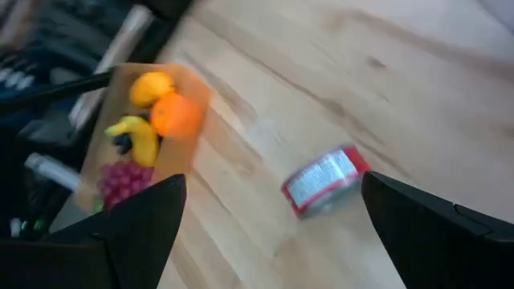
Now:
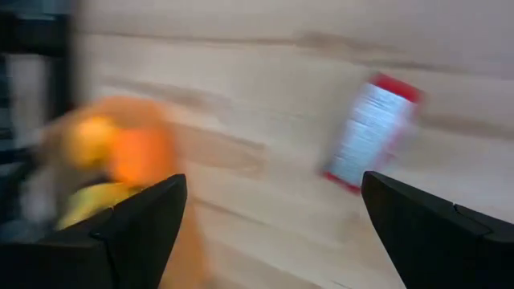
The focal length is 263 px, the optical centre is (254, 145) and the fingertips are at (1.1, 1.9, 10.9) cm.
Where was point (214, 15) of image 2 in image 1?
[281, 54]
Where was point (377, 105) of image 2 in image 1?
[335, 161]
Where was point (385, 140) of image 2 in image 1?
[328, 185]
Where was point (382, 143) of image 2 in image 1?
[326, 186]
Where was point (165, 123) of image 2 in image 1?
[206, 105]
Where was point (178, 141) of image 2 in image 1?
[207, 123]
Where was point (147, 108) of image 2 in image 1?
[201, 88]
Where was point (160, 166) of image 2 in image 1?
[184, 132]
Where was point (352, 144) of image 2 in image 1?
[308, 176]
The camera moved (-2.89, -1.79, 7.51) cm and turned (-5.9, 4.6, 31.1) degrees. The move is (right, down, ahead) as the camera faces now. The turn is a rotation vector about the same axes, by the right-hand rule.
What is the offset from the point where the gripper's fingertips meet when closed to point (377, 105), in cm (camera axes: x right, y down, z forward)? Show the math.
Match in image 1: (335, 161)
Lens distortion: small
Without the rotation = (335, 161) rotated by (5.9, -4.6, -31.1) degrees = (303, 97)
Parallax in x = 303 - 377 = -74 px
Pixels from centre = 303 - 254 = 49 px
Depth = (focal length * move right - pixels from centre * move ahead) / parallax = (263 * (-2.89) - 49 * 7.51) / (-74) = (-760.07 - 367.99) / (-74) = -1128.06 / (-74) = 15.2 cm
Right of the camera = (x - centre x) * depth / focal length = (377 - 254) * 15.2 / 263 = 7.1 cm
Down from the camera = (y - centre y) * depth / focal length = (105 - 145) * 15.2 / 263 = -2.3 cm
From the fingertips = (right, down, depth) - fingertips = (7.1, -2.3, 15.2) - (1.1, 1.9, 10.9) = (6.0, -4.2, 4.3) cm
Between the fingers? no
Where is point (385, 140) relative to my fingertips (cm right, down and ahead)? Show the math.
Match in image 1: (328, 185)
Lens distortion: small
Without the rotation = (328, 185) rotated by (5.9, -4.6, -31.1) degrees = (309, 121)
Parallax in x = 309 - 385 = -76 px
Pixels from centre = 309 - 254 = 55 px
Depth = (focal length * move right - pixels from centre * move ahead) / parallax = (263 * (-2.89) - 55 * 7.51) / (-76) = (-760.07 - 413.05) / (-76) = -1173.12 / (-76) = 15.4 cm
Right of the camera = (x - centre x) * depth / focal length = (385 - 254) * 15.4 / 263 = 7.7 cm
Down from the camera = (y - centre y) * depth / focal length = (140 - 145) * 15.4 / 263 = -0.3 cm
From the fingertips = (right, down, depth) - fingertips = (7.7, -0.3, 15.4) - (1.1, 1.9, 10.9) = (6.6, -2.2, 4.5) cm
Between the fingers? no
